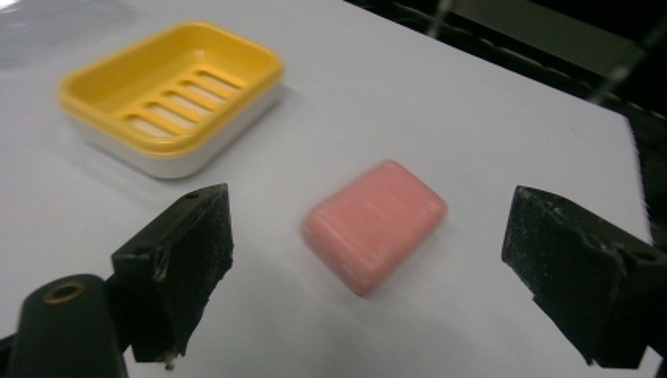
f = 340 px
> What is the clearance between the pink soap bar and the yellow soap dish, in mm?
74
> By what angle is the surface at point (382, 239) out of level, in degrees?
2
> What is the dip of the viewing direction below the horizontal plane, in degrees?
49
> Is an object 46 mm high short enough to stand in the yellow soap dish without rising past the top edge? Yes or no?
no
